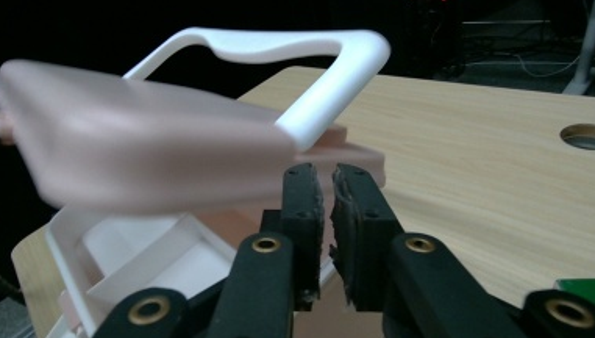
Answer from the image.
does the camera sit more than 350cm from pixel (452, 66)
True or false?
False

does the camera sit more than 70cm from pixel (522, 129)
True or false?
False

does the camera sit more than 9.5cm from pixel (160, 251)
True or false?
True

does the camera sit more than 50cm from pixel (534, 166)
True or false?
False

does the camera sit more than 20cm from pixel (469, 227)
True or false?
True

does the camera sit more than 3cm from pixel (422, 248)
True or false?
True

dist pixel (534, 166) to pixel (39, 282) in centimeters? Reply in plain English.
Around 57.3cm.

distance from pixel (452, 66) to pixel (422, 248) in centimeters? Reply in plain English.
Estimated: 197.6cm.

